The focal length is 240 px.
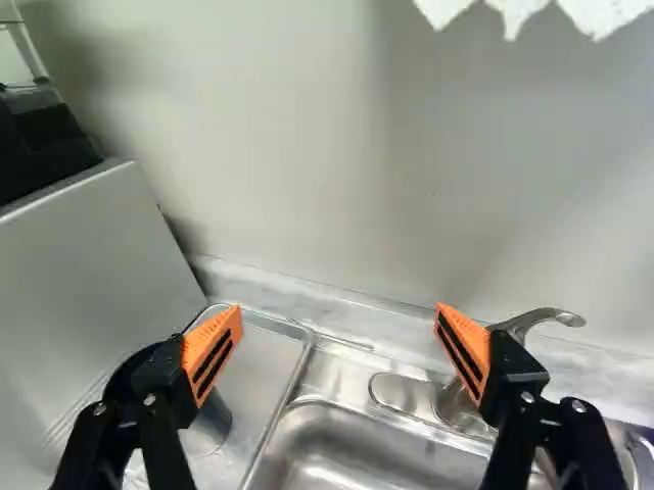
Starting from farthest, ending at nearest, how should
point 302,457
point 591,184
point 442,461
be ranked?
point 302,457 → point 442,461 → point 591,184

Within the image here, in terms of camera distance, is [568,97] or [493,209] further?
[493,209]

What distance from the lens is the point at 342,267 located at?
0.413 m

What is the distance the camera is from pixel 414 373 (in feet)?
1.372

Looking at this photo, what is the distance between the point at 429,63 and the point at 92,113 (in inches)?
19.51

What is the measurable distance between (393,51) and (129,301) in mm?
444

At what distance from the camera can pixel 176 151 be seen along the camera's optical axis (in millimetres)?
370

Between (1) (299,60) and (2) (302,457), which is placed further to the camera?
(2) (302,457)

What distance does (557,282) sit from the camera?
311 mm

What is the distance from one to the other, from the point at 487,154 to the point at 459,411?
325 mm

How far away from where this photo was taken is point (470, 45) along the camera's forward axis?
204mm

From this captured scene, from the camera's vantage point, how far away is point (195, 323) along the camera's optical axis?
1.547ft

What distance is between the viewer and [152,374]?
0.107 metres

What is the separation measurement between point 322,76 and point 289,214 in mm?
186

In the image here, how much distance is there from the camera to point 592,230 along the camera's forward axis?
10.30 inches

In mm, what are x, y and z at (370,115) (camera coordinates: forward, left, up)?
(261, -37, 149)

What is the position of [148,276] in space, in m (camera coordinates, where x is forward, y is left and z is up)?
(0.363, 0.279, -0.032)

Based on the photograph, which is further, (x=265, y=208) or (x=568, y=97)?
(x=265, y=208)

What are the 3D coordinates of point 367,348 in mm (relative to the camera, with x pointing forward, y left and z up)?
(457, -59, -176)

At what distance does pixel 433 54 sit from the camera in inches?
8.47

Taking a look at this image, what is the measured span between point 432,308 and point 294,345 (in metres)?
0.255

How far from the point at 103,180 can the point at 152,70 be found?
15.2 centimetres

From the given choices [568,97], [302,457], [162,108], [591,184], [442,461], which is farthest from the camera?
[302,457]
